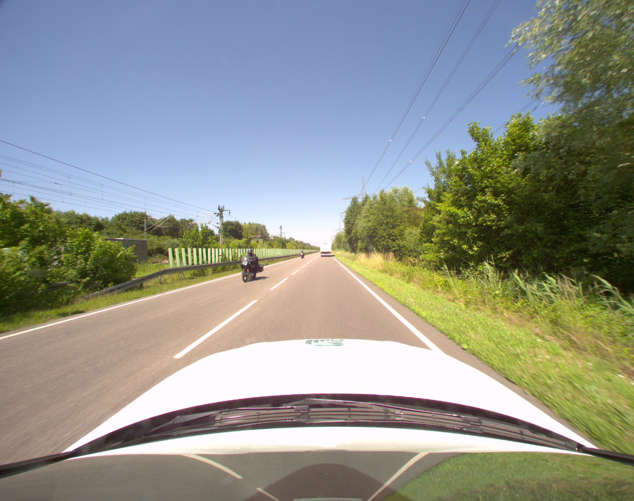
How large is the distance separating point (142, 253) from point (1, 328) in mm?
16099

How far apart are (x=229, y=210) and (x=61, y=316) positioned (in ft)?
115

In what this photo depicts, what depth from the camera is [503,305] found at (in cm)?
609

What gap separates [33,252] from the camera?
315 inches

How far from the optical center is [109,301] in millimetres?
7745

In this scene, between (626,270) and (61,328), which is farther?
(626,270)

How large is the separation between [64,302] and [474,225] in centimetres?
1538

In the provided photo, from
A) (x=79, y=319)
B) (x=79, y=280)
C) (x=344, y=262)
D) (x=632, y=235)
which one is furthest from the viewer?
(x=344, y=262)

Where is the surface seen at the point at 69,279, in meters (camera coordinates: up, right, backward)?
(-1.21, -10.04, -9.45)

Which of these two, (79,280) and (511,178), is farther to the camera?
(79,280)

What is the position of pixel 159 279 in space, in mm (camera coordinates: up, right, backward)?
(-1713, -9229, -13493)

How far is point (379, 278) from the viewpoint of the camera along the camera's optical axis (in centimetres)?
1154

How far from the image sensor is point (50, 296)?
24.9 ft

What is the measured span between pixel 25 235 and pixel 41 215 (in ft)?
6.29

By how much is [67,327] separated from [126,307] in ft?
5.99

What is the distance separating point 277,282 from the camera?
1147cm

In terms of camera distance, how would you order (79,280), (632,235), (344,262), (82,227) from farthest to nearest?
(344,262)
(82,227)
(79,280)
(632,235)

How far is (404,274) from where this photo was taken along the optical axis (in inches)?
481

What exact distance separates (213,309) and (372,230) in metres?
24.5

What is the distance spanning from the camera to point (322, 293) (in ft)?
27.6

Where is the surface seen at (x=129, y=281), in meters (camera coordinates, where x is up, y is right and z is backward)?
(-1.46, -8.93, -11.00)

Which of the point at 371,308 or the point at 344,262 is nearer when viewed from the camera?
the point at 371,308

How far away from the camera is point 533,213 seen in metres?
7.82
